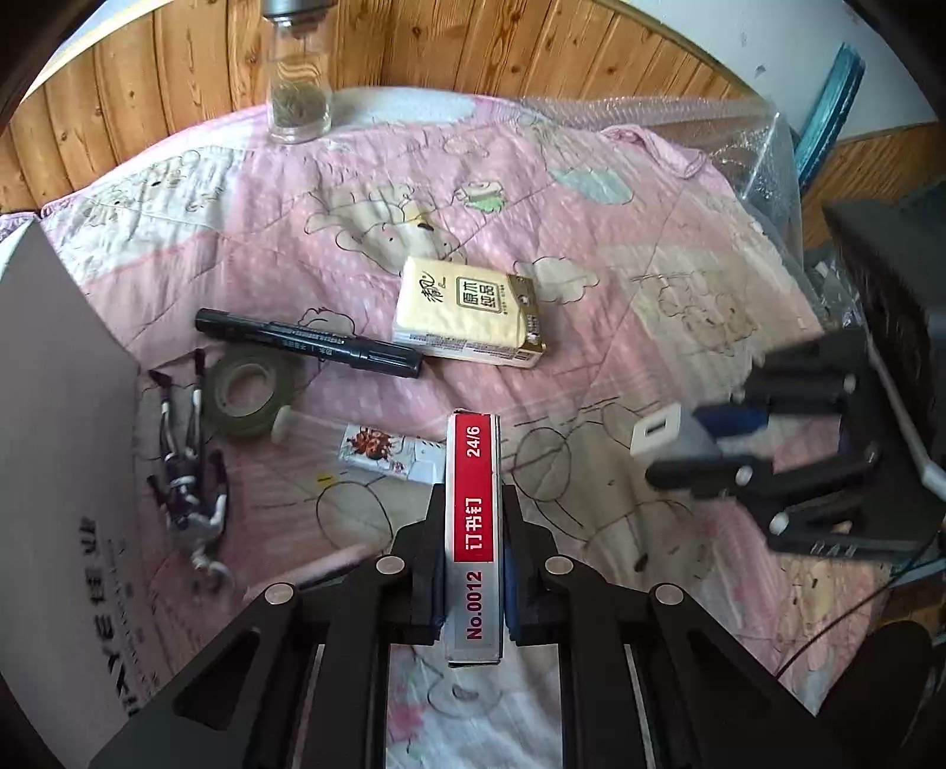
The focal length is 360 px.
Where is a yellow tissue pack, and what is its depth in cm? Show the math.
Location: (454, 310)
Opposite edges: (397, 302), (538, 323)
Size in the image = sqrt((538 - 397)^2 + (323 - 302)^2) = 143 px
Actual size ≈ 7.1 cm
Depth = focal length * actual size / size in the image = 360 * 7.1 / 143 = 17.9 cm
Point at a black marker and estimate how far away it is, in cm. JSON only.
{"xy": [356, 351], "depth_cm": 16.5}
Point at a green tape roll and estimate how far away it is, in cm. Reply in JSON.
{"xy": [241, 361], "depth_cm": 16.0}
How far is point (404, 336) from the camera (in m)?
0.168
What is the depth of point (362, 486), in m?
0.153
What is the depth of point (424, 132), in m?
0.304
